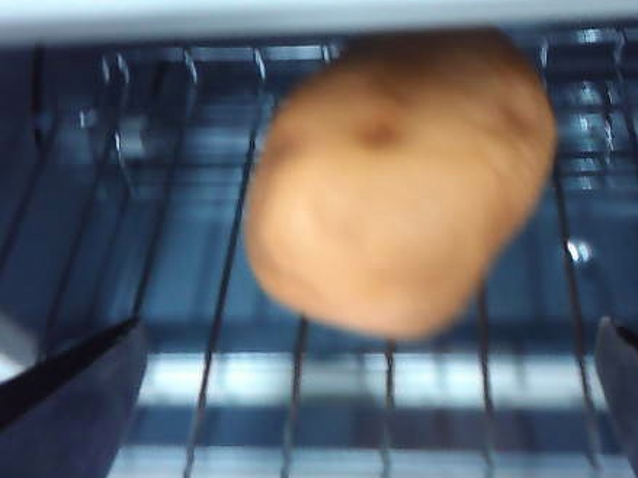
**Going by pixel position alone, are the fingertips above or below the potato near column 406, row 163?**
below

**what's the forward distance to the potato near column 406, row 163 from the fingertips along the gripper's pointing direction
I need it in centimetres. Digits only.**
0.7

